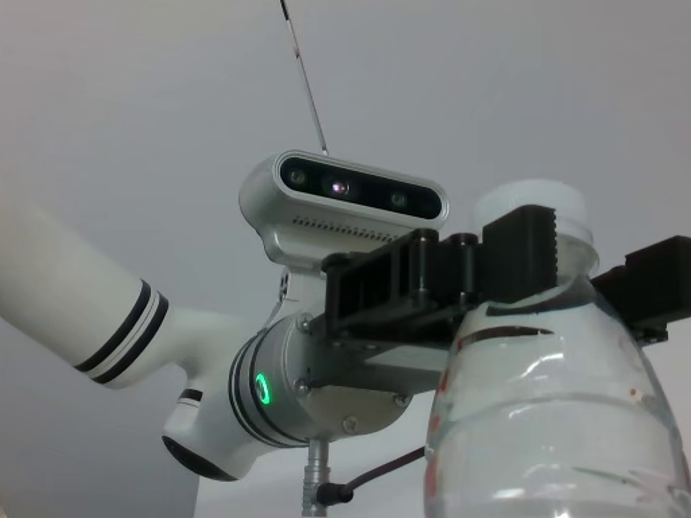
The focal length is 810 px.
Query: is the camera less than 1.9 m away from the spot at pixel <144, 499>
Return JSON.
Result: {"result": true}
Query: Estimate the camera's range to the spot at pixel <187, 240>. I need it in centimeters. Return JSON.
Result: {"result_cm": 77}
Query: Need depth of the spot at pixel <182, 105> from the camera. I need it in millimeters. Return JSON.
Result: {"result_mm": 752}
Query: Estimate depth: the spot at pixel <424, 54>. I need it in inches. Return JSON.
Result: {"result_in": 30}
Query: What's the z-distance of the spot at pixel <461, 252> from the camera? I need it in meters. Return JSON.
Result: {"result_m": 0.23}
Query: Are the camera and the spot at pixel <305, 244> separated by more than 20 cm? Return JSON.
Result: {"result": true}
